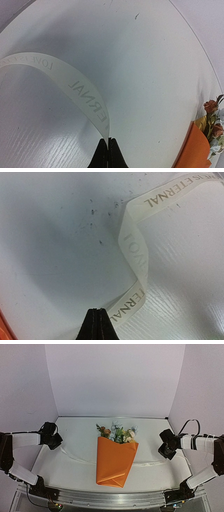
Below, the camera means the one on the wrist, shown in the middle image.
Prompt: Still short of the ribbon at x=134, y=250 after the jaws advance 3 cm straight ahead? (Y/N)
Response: Y

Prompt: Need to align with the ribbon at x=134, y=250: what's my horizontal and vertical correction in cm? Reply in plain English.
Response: The alignment correction needed for the ribbon at x=134, y=250 in the gripper frame is 3.7 cm to the right and 2.4 cm up.

